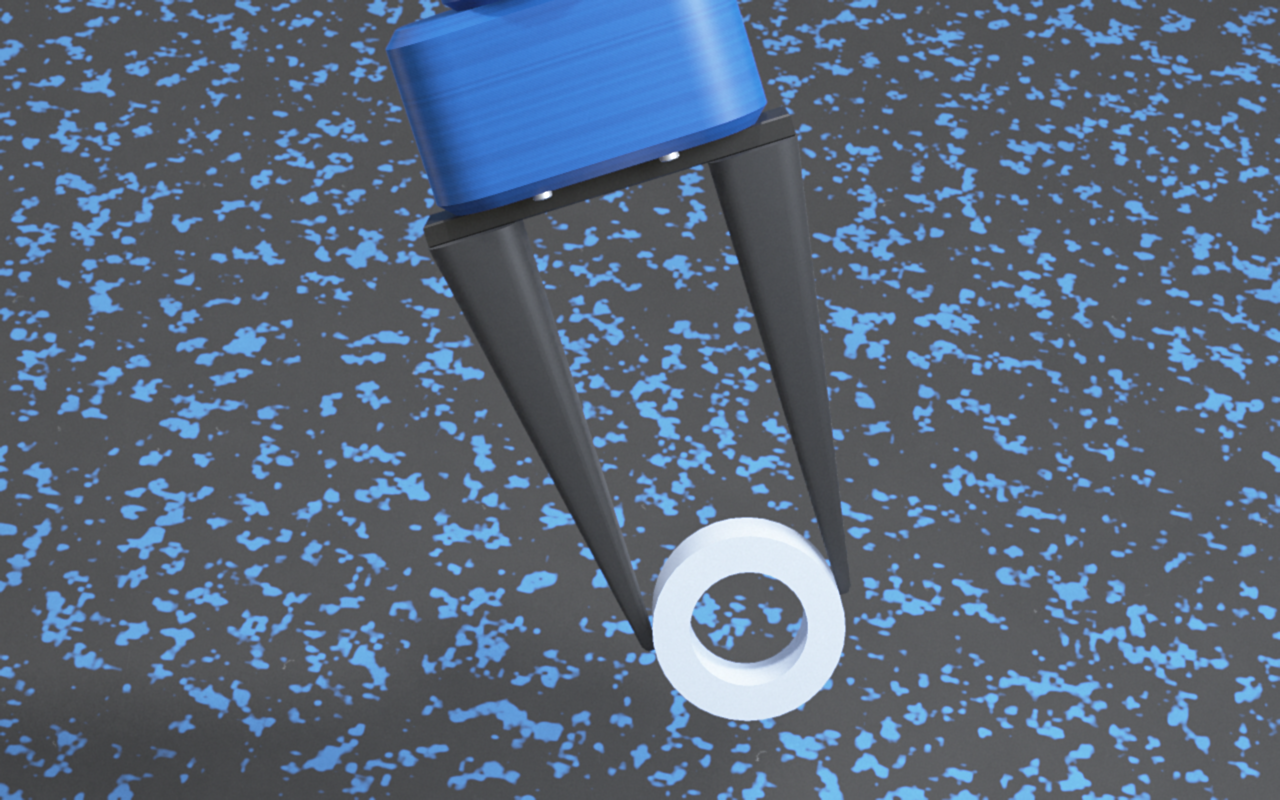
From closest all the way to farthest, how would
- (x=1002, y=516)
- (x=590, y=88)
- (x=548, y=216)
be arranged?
1. (x=590, y=88)
2. (x=1002, y=516)
3. (x=548, y=216)

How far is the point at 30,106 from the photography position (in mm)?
1281

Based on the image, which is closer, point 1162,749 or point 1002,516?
point 1162,749

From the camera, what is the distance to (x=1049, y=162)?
1.30 meters

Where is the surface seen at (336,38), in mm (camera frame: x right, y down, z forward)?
(-160, -191, 1346)

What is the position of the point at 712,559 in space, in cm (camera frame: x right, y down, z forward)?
(1.9, 4.3, 68.2)

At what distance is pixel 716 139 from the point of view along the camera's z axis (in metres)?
0.65

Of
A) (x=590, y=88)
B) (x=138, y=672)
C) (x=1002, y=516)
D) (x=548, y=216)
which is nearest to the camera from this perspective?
(x=590, y=88)

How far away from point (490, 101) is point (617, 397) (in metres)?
0.50

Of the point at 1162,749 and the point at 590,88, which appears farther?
the point at 1162,749

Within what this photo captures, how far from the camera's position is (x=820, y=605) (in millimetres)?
685

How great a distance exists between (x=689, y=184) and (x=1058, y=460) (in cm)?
25.3

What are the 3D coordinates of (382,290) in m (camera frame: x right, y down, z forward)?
(-0.120, -0.051, 1.183)

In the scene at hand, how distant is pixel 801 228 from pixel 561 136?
0.07m

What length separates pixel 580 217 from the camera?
1236 mm

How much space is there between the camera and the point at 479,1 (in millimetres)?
640

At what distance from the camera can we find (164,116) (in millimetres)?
1281

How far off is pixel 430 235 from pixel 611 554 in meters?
0.10

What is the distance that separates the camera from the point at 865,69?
1.35m

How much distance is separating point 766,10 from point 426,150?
76.5 cm

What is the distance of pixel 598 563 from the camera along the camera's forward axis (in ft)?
2.25

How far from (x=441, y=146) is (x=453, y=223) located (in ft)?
0.07
